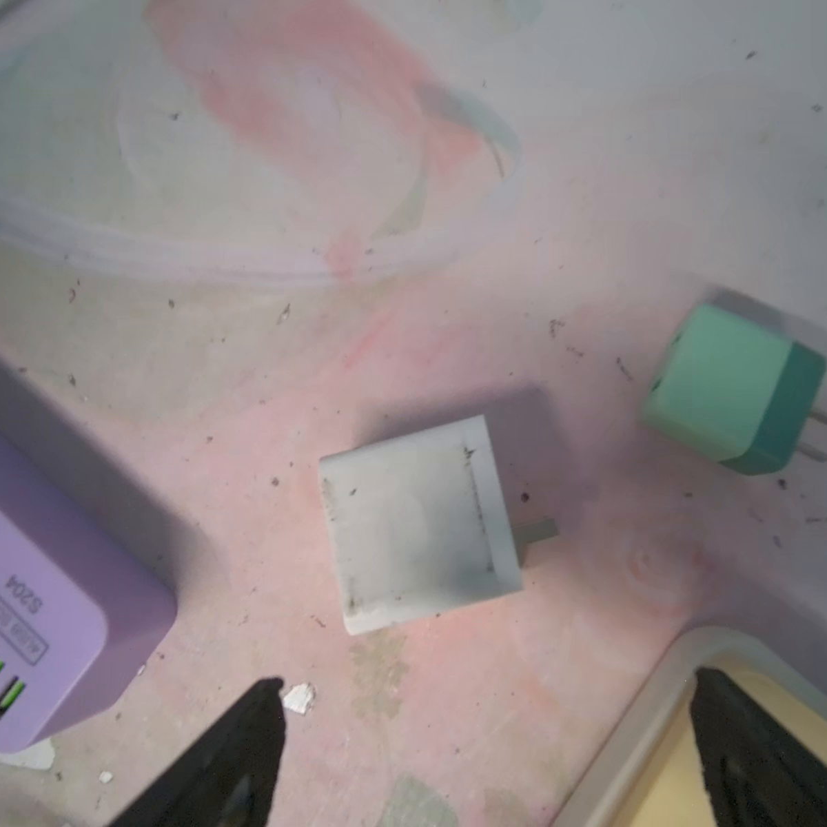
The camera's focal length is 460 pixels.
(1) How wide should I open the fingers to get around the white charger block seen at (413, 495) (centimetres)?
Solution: 5.7 centimetres
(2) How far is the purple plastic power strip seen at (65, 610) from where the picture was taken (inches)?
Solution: 5.8 inches
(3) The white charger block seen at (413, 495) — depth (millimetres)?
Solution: 151 millimetres
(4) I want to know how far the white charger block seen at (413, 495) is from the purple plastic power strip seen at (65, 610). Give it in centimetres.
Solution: 11.6 centimetres
